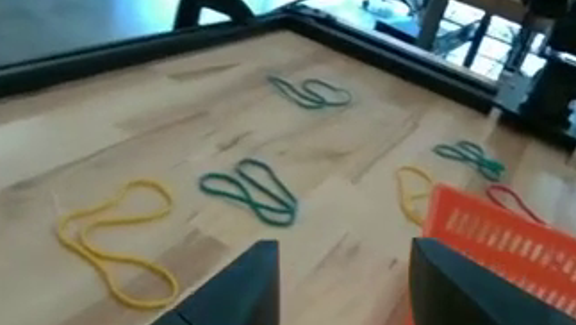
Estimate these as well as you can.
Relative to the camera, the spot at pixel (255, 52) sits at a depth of 70 cm.
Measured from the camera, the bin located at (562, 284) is 37 cm away.
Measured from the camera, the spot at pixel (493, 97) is 74 cm away.
